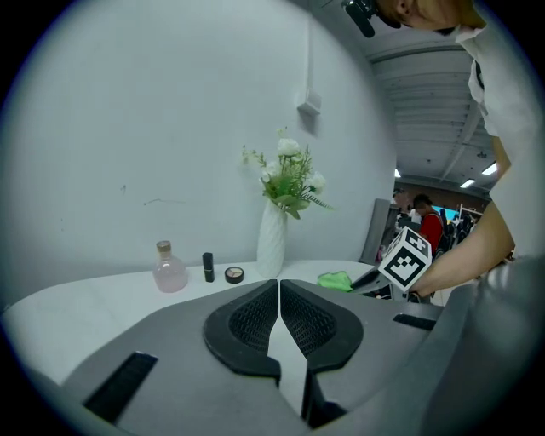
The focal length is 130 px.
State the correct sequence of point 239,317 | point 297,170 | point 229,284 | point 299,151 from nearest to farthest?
point 239,317 < point 299,151 < point 297,170 < point 229,284

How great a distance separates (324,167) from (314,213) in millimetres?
210

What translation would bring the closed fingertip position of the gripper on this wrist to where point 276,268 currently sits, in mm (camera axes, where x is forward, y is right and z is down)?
(214, -8, 80)

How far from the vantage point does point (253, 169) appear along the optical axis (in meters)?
0.361

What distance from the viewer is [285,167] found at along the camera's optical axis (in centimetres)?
24.8

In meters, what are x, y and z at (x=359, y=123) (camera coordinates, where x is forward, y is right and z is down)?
(0.632, 0.538, -0.612)

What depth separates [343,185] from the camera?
2.101 feet

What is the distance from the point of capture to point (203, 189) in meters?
0.302

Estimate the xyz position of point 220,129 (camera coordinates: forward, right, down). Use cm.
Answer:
(28.3, -14.4, -23.3)

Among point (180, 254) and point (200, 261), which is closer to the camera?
point (180, 254)

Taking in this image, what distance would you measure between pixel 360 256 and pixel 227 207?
129.8cm

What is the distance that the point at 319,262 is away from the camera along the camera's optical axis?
0.432 metres

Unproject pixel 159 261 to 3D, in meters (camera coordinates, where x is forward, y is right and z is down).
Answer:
(0.215, -0.252, 0.093)

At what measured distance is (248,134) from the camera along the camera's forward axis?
325 mm

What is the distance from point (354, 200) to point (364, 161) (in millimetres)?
298

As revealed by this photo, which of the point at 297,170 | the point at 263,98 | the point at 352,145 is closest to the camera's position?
the point at 297,170

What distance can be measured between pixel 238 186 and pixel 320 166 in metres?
0.361

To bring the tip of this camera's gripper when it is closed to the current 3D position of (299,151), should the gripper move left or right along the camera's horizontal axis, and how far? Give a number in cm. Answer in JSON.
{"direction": "right", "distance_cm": 3.4}

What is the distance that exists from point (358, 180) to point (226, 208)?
79.3 cm

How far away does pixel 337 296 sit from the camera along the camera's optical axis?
7.3 cm

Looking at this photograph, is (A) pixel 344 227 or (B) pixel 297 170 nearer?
(B) pixel 297 170

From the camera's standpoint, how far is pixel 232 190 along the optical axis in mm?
344

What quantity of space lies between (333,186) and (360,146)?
411 millimetres

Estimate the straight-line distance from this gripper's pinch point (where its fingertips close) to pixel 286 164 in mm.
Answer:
209

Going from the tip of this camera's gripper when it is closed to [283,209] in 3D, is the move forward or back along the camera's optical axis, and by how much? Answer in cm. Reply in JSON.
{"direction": "forward", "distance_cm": 17.5}

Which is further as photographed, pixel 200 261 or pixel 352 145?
pixel 352 145

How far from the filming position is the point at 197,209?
11.98 inches
